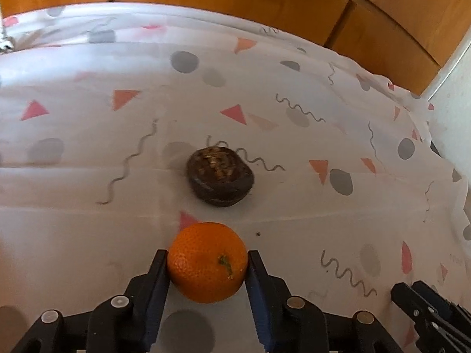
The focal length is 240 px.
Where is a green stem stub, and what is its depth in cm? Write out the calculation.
Pixel: (224, 261)
Edge pixels: (221, 255), (231, 279)
Span in the image = √((231 − 221)² + (279 − 255)²) = 26 px
True span ≈ 1.1 cm
Distance from the camera = focal length × true span / span in the image = 240 × 1.1 / 26 = 10.2 cm
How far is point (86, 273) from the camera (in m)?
0.11
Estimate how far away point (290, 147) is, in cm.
20.9
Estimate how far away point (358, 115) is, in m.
0.24
